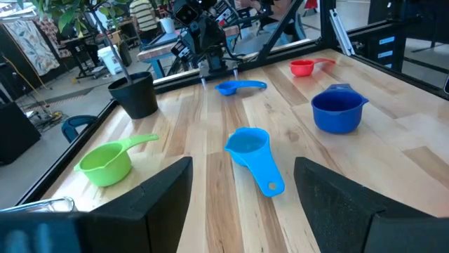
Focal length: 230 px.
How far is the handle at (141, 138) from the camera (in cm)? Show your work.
Actual span ≈ 6.3 cm
Edge pixels: (122, 145), (155, 134)
Span in pixels = sqrt((155 - 122)^2 + (145 - 134)^2) = 35 px
Distance = focal length * actual span / span in pixels = 230 * 6.3 / 35 = 41.4 cm
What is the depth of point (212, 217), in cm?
28.6
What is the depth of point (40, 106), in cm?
365.9
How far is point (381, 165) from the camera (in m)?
0.289
